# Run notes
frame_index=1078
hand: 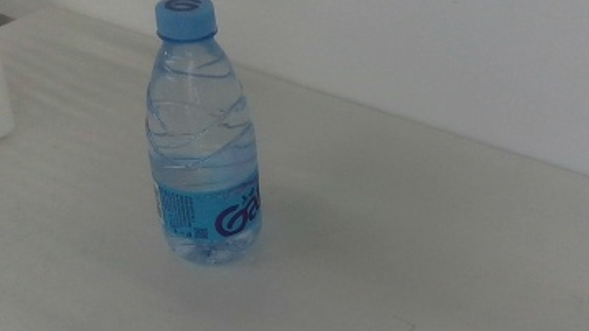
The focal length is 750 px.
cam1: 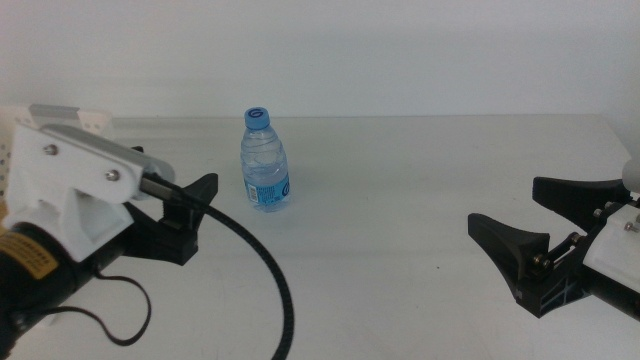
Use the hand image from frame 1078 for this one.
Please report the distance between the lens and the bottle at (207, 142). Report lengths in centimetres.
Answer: The bottle at (207, 142) sits about 42.4 cm away.
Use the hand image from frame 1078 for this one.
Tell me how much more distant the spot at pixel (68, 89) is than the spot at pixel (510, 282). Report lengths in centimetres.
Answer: by 22.0 cm
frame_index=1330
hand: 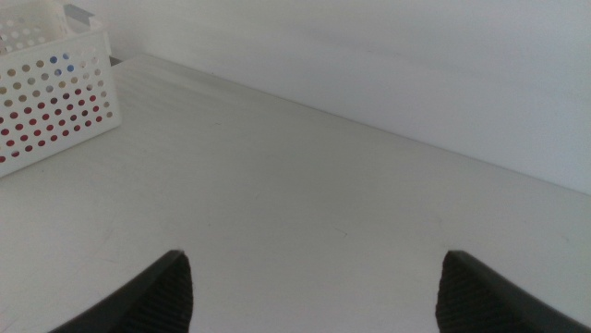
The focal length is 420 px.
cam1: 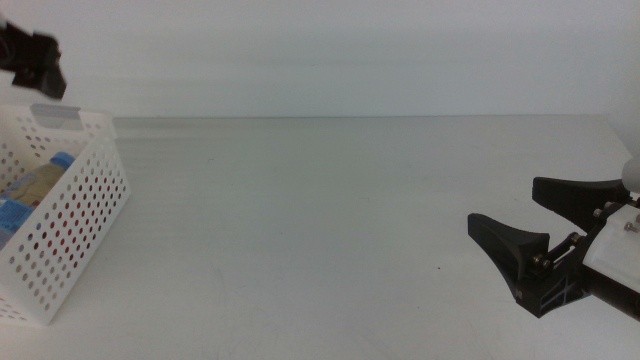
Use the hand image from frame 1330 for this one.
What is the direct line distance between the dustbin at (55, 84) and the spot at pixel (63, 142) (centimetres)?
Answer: ~8.2 cm
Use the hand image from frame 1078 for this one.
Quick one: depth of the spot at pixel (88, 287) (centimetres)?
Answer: The spot at pixel (88, 287) sits about 47.0 cm away.
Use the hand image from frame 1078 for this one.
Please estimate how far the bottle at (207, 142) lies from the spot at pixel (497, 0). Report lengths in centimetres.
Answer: Around 25.5 cm, point to point.
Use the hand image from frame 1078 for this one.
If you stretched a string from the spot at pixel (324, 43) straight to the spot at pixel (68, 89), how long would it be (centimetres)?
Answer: 23.4 cm or so.
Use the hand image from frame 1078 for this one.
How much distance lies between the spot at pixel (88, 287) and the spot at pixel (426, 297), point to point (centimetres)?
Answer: It comes to 21.1 cm.
